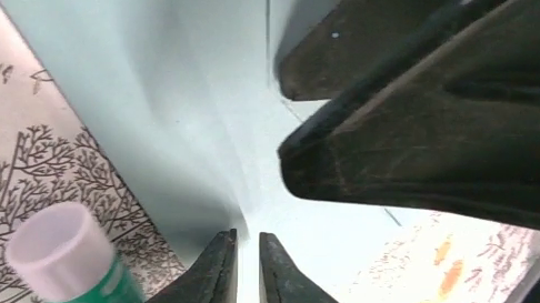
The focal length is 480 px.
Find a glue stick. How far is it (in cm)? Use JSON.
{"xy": [71, 264], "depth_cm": 9.9}
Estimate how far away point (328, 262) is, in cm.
19.9
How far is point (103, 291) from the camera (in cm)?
10.6
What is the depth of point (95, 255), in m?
0.103
